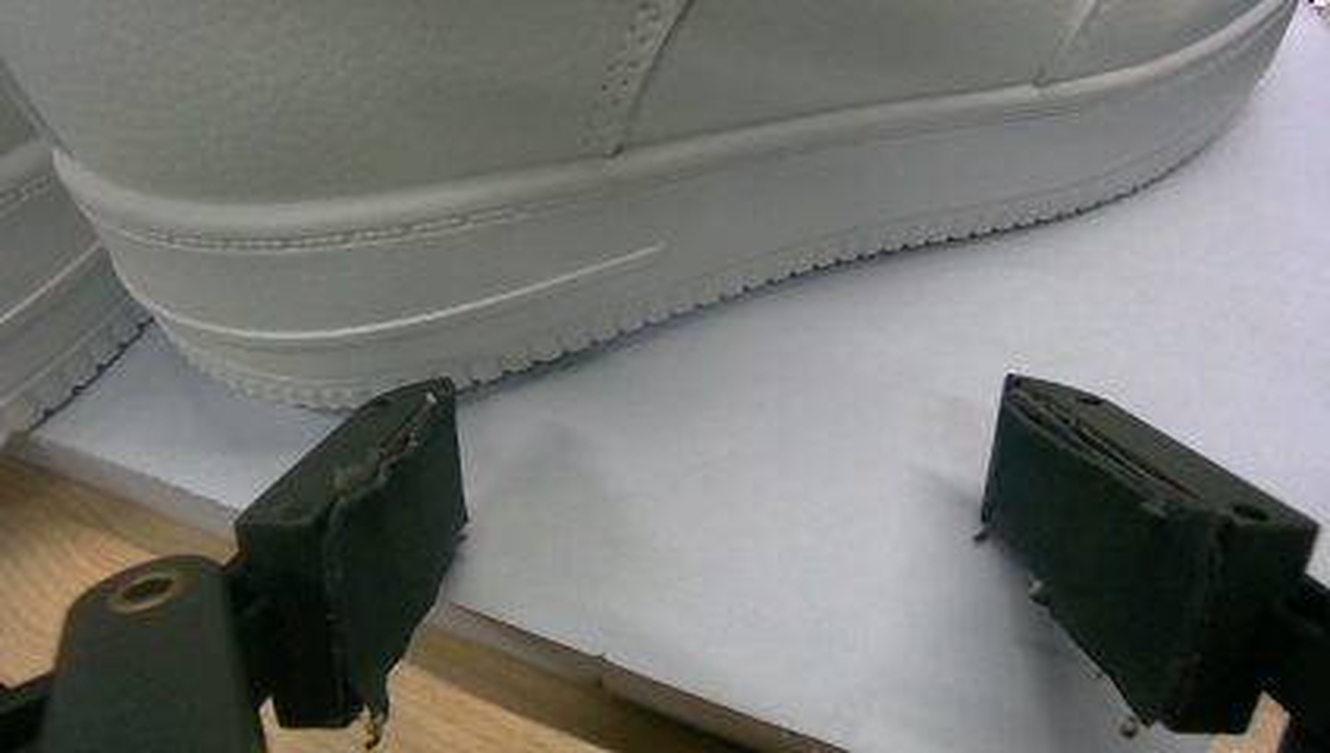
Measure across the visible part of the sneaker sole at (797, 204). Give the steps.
Physical size ≈ 20.9 cm
Edge pixels: (134, 289), (1188, 155)
Size in the image = √((1188 − 134)² + (289 − 155)²) = 1062 px
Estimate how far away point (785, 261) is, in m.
0.126
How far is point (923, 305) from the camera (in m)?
0.135
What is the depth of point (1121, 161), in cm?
14.3
